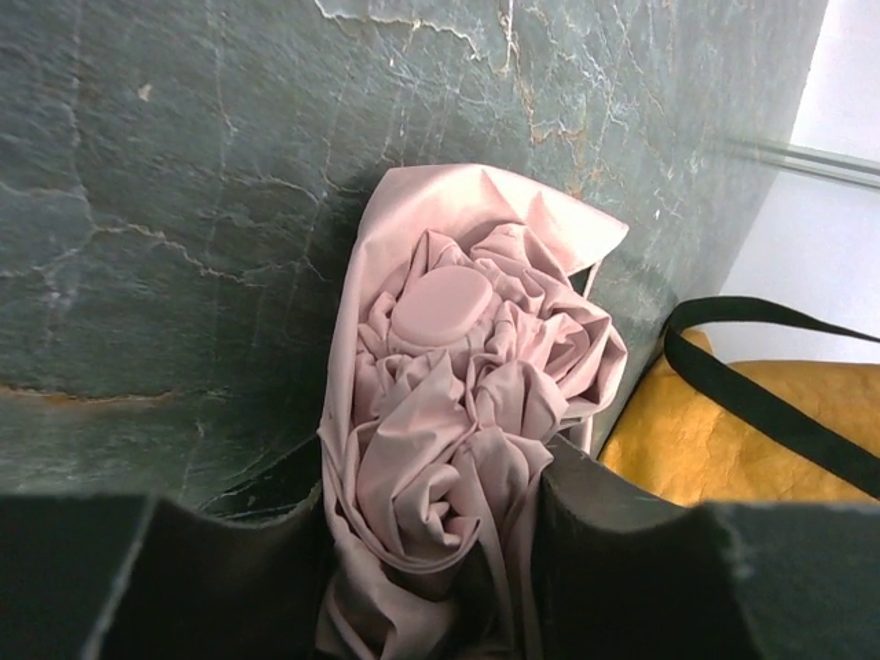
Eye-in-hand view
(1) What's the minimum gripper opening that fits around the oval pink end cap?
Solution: 19 mm
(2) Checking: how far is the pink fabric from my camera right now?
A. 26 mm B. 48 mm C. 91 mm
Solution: C. 91 mm
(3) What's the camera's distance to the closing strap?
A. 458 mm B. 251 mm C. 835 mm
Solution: A. 458 mm
